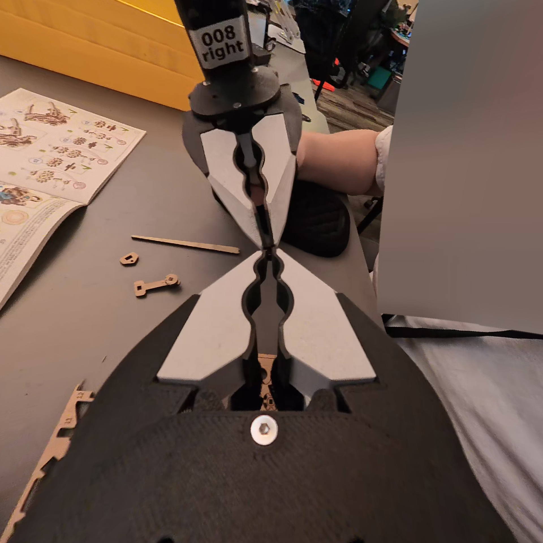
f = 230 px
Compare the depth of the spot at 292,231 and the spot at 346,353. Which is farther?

spot at 292,231

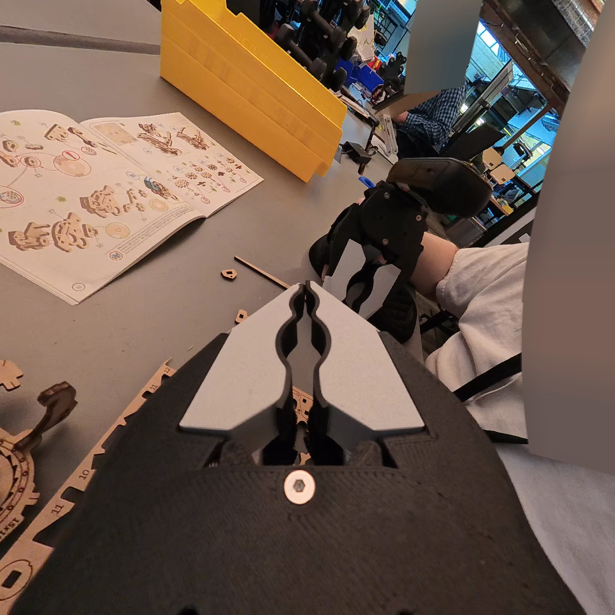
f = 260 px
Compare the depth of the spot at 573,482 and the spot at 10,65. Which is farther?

spot at 10,65

